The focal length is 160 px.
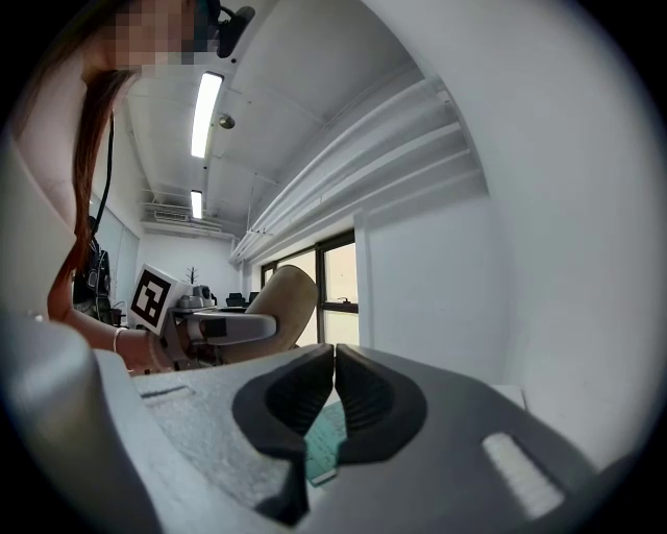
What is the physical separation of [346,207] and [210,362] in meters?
1.519

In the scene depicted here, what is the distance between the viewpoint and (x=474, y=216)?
718 mm

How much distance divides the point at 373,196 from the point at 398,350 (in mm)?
1235

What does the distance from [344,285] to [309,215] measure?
0.950 meters

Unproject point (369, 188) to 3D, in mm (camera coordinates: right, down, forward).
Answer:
(296, -685, 1277)

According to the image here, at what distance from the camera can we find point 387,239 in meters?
1.153

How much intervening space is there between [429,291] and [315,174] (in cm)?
122.1

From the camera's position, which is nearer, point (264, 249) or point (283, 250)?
point (283, 250)

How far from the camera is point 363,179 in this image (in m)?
1.227

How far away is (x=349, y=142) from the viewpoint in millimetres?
840

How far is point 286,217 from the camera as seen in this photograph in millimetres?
1909

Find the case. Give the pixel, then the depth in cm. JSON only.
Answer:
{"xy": [280, 296], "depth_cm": 18.9}

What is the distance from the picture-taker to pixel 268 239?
2771 millimetres

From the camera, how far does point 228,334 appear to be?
0.138m

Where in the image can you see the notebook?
[327, 443]

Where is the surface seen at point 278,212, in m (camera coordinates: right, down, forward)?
(-0.689, -0.660, 1.791)

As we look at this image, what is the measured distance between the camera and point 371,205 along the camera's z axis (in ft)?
4.166

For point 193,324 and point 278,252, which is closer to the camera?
point 193,324

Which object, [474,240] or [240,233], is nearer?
[474,240]
